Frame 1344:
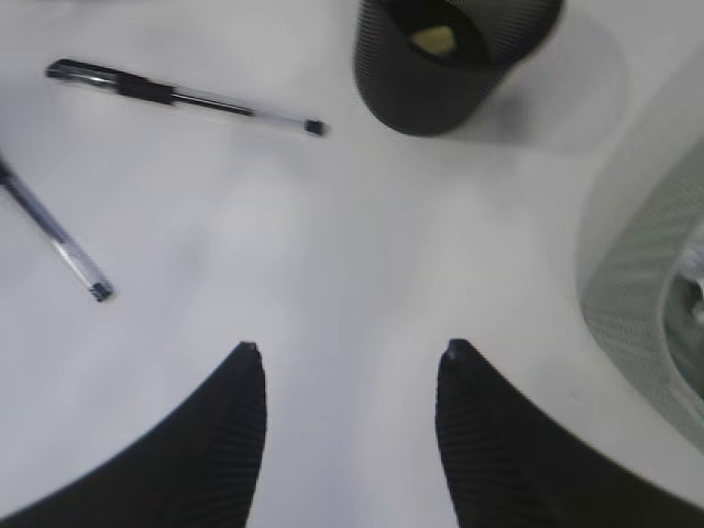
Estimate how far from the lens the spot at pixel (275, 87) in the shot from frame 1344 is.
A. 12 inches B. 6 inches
A. 12 inches
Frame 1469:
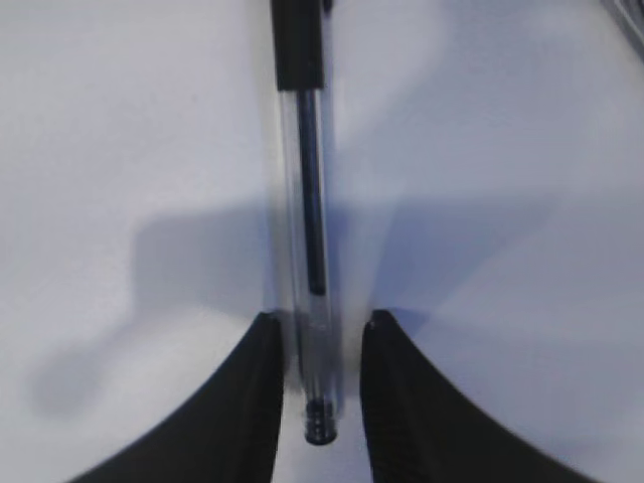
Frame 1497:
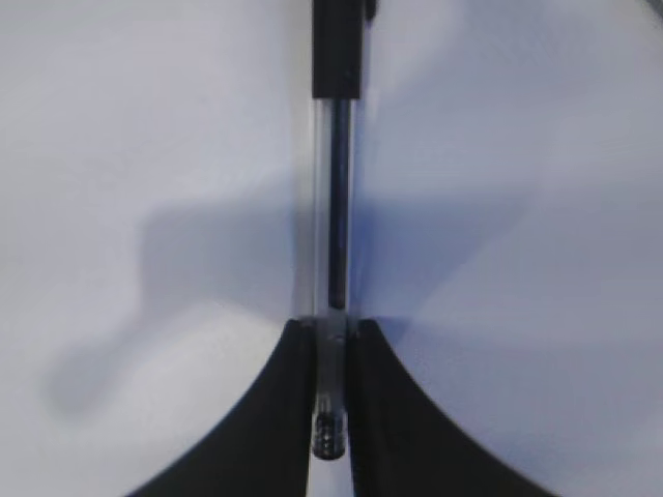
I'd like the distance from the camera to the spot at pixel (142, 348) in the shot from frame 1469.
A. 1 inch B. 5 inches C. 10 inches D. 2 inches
B. 5 inches
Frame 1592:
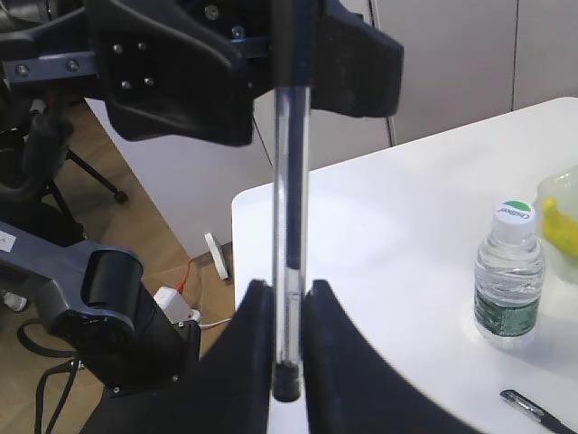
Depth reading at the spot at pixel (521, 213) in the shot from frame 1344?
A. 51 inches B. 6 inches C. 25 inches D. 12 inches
D. 12 inches
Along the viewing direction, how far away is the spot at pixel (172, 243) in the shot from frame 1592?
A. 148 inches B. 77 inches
B. 77 inches
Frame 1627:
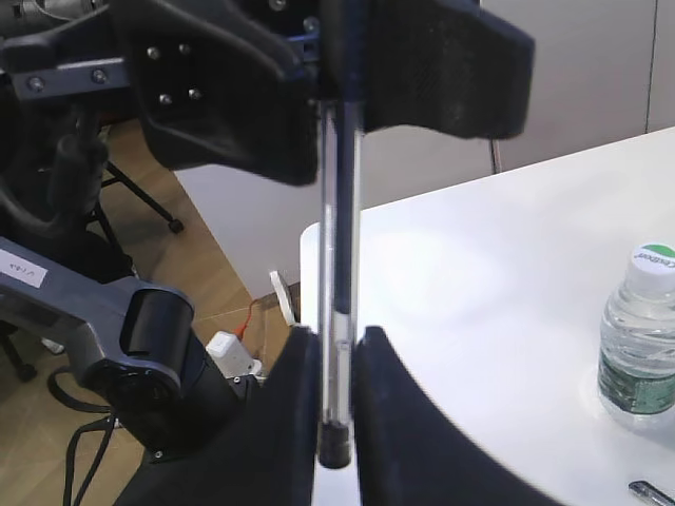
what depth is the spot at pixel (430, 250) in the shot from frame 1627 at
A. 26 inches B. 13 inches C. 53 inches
A. 26 inches
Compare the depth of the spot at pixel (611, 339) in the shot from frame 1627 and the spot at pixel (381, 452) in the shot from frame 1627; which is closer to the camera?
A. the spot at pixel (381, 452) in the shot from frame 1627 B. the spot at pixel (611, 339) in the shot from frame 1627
A. the spot at pixel (381, 452) in the shot from frame 1627
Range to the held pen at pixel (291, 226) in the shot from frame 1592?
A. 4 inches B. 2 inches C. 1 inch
A. 4 inches
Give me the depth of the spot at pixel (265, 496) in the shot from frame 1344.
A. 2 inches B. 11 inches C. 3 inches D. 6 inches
B. 11 inches
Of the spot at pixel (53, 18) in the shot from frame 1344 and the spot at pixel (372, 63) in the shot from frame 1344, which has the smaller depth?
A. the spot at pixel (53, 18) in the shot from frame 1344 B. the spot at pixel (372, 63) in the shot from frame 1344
B. the spot at pixel (372, 63) in the shot from frame 1344
